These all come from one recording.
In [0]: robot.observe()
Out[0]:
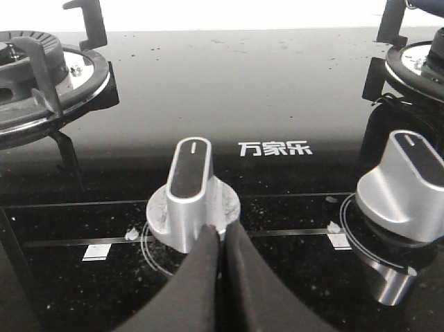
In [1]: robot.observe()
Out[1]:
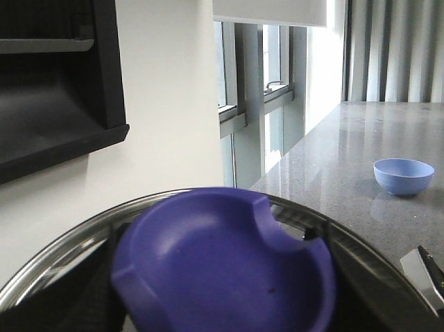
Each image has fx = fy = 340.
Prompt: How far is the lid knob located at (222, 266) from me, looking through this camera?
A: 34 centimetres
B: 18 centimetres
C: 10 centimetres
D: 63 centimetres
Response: C

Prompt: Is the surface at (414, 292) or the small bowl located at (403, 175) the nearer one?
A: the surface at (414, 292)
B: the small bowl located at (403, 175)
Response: A

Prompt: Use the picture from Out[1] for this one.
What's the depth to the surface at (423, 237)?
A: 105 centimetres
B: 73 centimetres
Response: B

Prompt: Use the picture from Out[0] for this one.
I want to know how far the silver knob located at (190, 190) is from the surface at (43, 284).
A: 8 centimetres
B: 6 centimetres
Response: A

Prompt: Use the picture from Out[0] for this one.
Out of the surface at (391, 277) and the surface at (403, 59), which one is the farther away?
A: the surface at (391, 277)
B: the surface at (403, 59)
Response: B

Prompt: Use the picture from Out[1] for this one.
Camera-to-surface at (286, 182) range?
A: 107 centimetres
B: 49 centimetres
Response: A

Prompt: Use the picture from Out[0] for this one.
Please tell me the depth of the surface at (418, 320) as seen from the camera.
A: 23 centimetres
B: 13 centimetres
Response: B

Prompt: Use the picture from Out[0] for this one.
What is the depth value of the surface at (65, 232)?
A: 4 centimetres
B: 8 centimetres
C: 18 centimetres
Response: C

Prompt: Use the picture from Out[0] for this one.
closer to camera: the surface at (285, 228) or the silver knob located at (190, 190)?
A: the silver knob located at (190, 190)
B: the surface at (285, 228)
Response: A

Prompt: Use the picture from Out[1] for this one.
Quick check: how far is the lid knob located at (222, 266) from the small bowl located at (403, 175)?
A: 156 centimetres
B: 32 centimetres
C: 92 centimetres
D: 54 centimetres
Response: C

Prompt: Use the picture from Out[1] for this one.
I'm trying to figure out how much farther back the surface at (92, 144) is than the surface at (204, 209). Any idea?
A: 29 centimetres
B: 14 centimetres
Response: A

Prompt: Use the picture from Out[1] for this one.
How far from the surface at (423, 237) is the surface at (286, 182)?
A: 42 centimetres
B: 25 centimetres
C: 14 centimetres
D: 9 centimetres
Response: A

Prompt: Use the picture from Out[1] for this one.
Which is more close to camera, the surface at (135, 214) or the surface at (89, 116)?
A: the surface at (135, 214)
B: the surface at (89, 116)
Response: A

